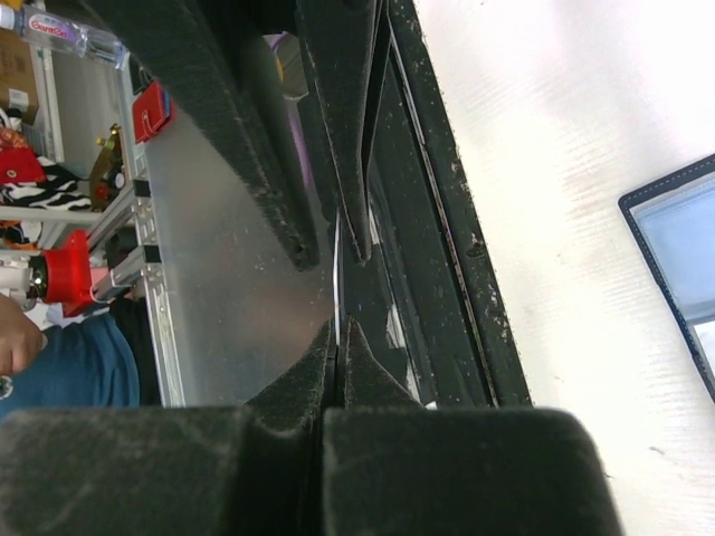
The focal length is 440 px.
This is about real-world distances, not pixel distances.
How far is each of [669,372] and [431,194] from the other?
20.9 cm

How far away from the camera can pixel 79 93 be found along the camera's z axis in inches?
79.21

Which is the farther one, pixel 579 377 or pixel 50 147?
pixel 50 147

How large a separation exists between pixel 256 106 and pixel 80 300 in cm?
93.0

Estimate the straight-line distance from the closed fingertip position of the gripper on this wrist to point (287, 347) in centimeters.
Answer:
36.7

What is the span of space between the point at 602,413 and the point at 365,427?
1.010 ft

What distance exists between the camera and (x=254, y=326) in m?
0.545

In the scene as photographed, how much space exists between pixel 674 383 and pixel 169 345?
0.669m

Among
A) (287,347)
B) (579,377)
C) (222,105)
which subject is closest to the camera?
(222,105)

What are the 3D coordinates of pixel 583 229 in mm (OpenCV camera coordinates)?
(148, -27, 289)

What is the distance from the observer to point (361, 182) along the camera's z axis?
11.7cm

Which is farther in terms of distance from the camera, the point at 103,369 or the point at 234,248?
the point at 103,369

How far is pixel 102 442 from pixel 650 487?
1.083 ft

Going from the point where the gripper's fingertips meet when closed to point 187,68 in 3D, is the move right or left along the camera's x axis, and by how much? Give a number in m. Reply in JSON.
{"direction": "left", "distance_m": 0.030}

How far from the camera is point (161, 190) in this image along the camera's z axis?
2.335 ft

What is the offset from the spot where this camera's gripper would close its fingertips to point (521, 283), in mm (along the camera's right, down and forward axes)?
(123, -10, 169)

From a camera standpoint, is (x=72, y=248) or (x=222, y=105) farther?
(x=72, y=248)

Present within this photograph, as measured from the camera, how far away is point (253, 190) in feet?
0.376

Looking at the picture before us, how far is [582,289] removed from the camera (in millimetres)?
290

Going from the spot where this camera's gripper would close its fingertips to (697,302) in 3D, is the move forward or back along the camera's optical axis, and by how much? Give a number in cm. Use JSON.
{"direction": "forward", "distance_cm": 9.2}

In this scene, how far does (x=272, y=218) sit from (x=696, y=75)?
0.267 metres

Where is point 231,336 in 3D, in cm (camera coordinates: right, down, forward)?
(-17.0, 8.8, 58.0)

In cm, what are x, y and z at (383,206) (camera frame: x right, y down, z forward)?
(2.1, -5.9, 40.4)

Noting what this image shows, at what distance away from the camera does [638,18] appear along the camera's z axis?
264 mm

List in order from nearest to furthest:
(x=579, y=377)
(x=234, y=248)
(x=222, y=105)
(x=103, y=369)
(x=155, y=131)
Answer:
(x=222, y=105) < (x=579, y=377) < (x=234, y=248) < (x=155, y=131) < (x=103, y=369)

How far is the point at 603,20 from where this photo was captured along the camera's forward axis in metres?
0.277

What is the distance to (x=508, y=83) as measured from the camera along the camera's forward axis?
320 mm
